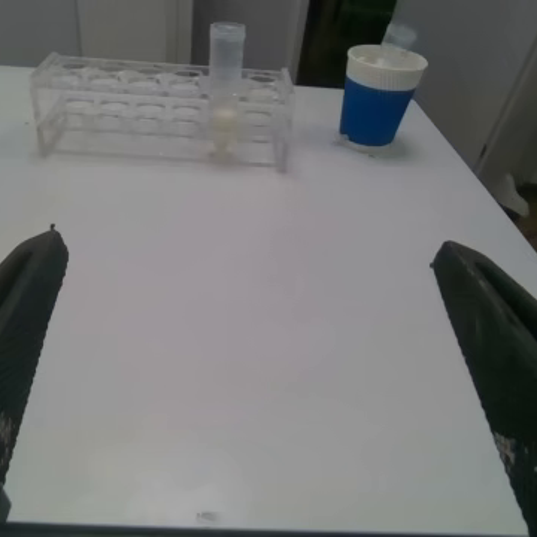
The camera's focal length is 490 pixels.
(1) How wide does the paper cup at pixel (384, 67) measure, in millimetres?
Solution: 62
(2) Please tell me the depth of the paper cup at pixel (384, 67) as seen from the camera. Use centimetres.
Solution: 45.3
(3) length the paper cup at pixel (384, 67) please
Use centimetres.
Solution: 9.9
